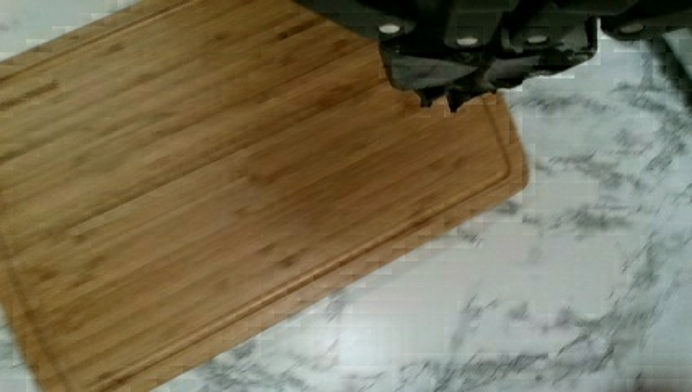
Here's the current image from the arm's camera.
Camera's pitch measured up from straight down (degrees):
13
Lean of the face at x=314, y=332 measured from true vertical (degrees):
90
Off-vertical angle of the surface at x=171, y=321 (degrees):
89
